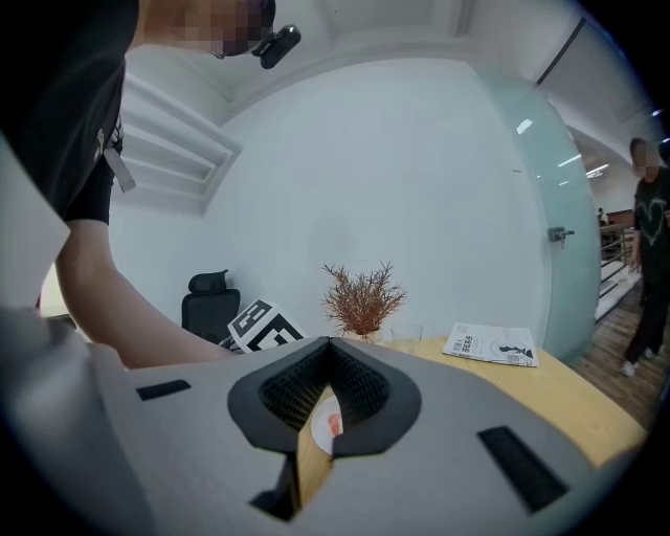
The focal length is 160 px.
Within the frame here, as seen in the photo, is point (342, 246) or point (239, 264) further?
point (239, 264)

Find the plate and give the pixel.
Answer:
(316, 430)

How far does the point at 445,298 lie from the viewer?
0.68 meters

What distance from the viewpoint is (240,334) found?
0.500ft

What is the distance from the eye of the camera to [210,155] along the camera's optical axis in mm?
938

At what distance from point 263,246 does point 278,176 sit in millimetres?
458

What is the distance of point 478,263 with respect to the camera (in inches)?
24.73

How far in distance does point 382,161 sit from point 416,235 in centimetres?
42.4

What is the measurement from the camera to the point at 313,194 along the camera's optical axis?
0.84 meters

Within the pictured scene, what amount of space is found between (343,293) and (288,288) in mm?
561

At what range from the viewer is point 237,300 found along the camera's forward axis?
862 millimetres

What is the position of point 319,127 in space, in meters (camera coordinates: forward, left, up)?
(0.803, 0.089, 0.855)

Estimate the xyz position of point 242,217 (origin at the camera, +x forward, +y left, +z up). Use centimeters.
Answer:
(98.9, 64.1, 32.5)

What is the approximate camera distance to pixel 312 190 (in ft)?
2.75

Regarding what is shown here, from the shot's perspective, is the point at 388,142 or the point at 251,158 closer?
the point at 388,142

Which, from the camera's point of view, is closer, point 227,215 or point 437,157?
point 437,157

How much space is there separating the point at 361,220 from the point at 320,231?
226 millimetres

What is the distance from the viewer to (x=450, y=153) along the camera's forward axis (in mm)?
625
